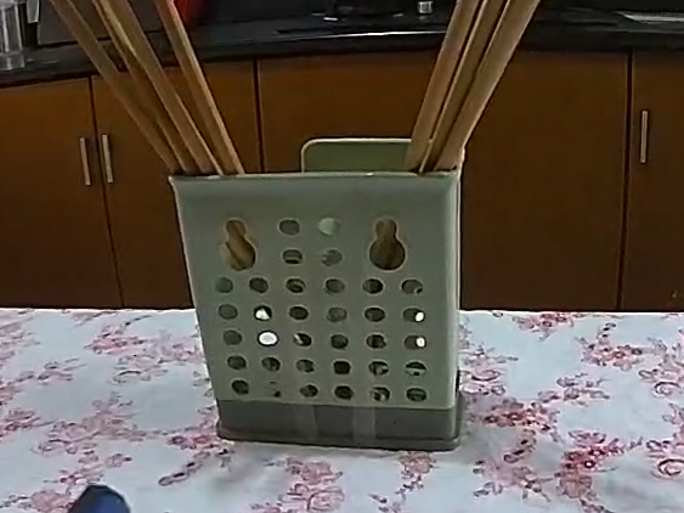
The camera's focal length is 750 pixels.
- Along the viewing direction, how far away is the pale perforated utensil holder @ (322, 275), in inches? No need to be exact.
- Approximately 13 inches
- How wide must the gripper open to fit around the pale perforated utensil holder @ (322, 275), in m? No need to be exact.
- Approximately 0.13 meters
